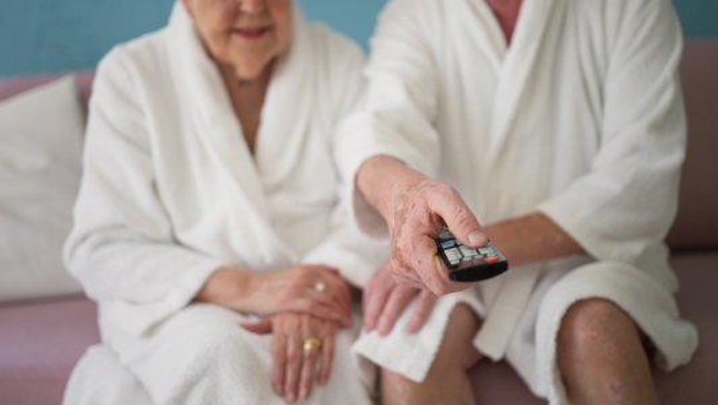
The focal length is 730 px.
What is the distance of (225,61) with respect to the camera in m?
1.49

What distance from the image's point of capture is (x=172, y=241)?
1.46 m

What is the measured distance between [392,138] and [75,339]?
29.3 inches

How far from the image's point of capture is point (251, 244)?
1429 mm

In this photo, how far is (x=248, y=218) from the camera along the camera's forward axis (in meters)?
1.43

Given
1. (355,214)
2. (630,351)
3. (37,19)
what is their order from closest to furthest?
(630,351), (355,214), (37,19)

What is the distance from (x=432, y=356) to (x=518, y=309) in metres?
0.22

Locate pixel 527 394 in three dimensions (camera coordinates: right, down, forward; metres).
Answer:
(0.28, 0.32, 1.22)

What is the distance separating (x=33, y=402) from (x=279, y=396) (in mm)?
510

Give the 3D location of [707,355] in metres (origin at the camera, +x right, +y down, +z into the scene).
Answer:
(0.57, 0.25, 1.22)

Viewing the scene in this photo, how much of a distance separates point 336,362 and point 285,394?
0.11 meters

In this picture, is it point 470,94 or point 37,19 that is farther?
point 37,19

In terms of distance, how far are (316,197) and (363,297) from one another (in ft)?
0.95

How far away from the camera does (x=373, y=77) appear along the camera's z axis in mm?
1504

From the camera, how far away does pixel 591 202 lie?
1271 mm

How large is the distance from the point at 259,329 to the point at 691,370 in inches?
28.3

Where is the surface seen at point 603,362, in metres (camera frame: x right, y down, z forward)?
(0.36, 0.24, 1.09)

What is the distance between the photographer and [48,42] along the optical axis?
210cm

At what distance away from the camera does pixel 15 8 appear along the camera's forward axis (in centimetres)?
206

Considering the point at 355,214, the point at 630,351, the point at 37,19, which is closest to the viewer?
the point at 630,351

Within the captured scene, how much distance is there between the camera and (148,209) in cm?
141

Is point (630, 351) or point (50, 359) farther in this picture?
point (50, 359)

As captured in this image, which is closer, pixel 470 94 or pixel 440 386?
pixel 440 386
